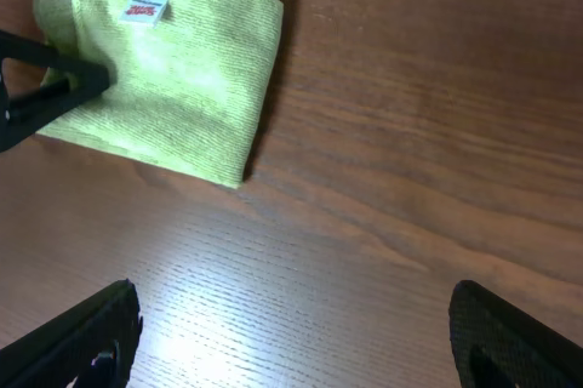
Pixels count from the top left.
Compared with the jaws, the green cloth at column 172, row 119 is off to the left.
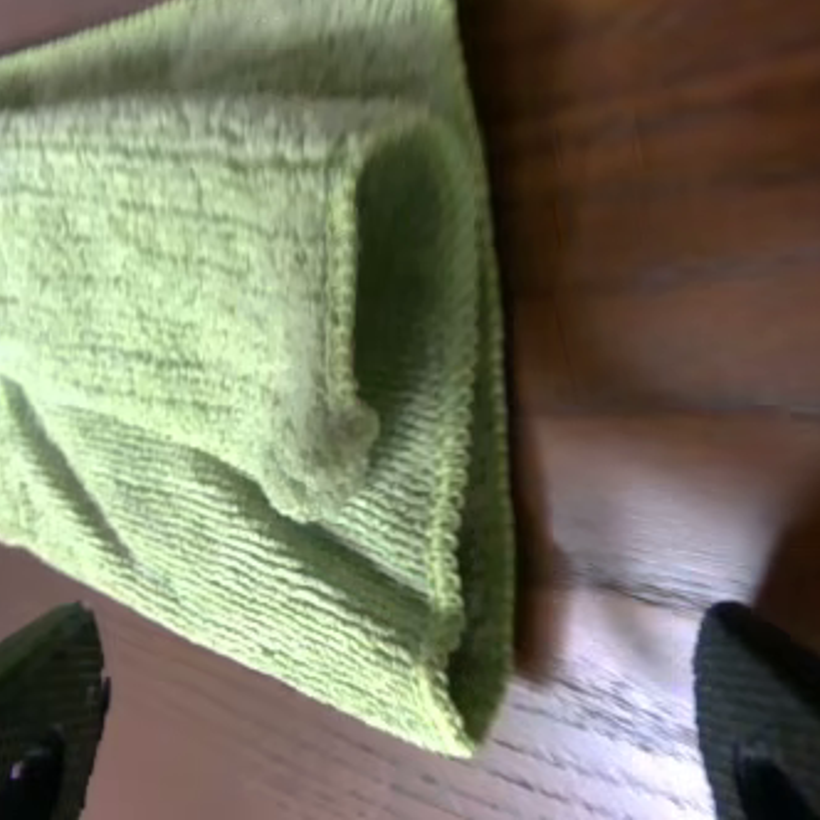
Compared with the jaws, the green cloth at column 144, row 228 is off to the left.
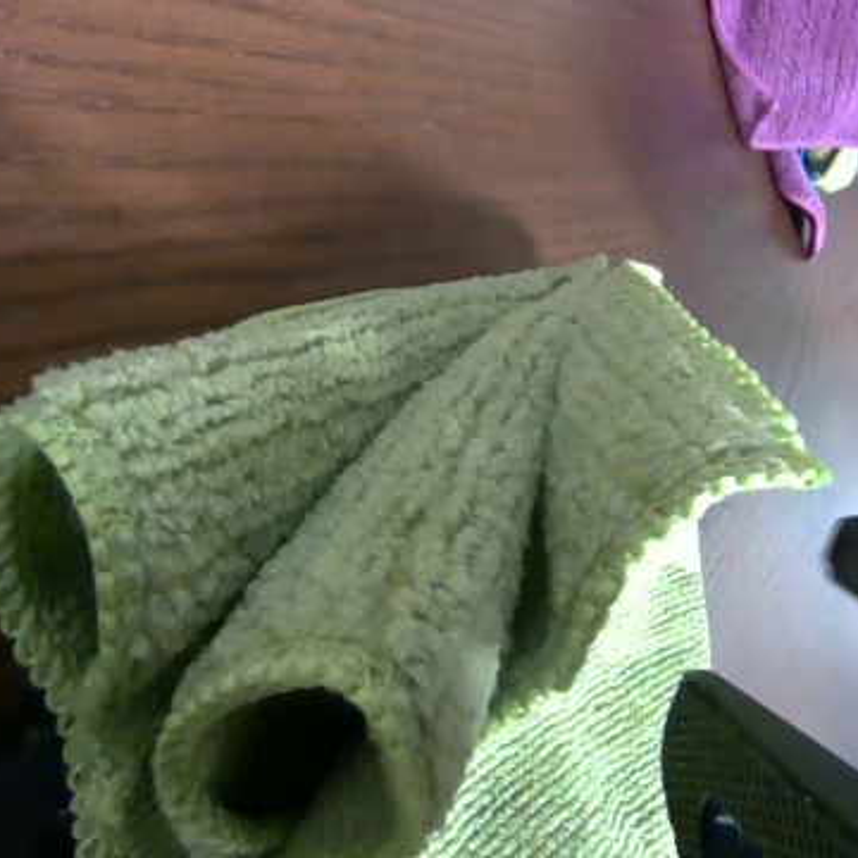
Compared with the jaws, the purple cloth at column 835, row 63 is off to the right.
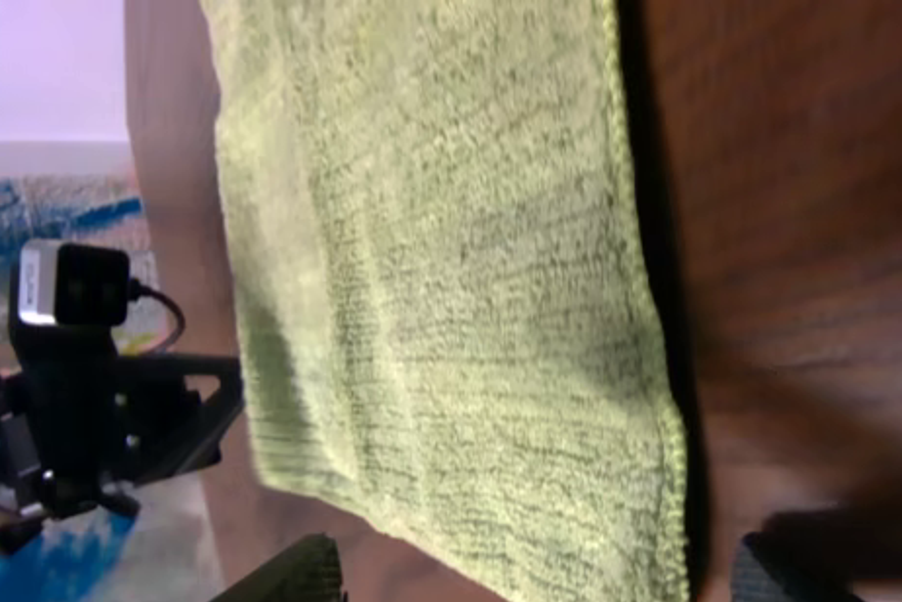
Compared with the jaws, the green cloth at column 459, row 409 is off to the left.
